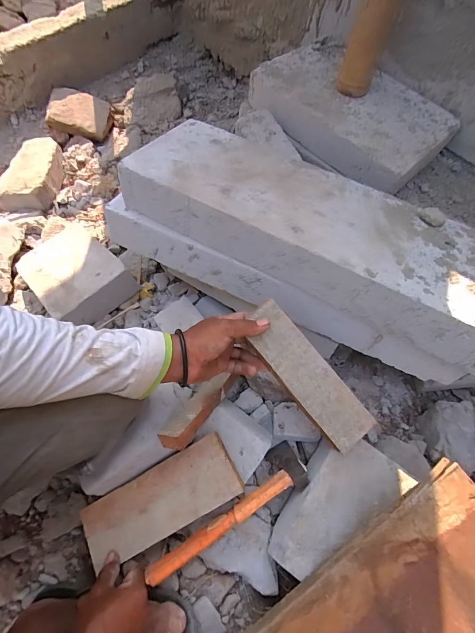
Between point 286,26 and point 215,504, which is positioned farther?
point 286,26

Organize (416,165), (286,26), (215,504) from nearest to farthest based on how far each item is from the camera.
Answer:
(215,504) → (416,165) → (286,26)

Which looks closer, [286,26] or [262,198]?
[262,198]

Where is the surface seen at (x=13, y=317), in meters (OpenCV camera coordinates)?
(-0.218, 0.002, 0.308)

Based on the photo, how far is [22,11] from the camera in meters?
1.125

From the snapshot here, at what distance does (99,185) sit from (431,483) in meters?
0.951

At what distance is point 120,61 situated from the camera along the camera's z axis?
1.039 meters

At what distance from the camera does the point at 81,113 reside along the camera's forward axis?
0.906 m

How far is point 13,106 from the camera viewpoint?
0.899 m

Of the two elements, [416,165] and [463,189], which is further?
[463,189]

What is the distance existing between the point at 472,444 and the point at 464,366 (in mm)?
197

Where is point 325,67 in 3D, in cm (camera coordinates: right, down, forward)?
(19.0, -53.9, 70.3)

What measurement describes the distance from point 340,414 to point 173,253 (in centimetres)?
35.8

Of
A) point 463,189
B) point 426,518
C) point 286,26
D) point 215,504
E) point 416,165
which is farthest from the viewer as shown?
point 286,26

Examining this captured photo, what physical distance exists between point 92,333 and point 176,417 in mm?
183

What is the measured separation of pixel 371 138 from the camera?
0.630 metres

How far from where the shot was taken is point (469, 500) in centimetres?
39.5

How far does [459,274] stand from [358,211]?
0.158 metres

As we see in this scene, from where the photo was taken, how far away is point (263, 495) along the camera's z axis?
0.464 m

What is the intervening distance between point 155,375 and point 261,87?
0.675 meters

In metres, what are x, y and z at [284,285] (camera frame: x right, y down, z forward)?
(0.070, -0.046, 0.486)

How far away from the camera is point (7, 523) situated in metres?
0.526

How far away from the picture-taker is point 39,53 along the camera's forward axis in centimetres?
85.2
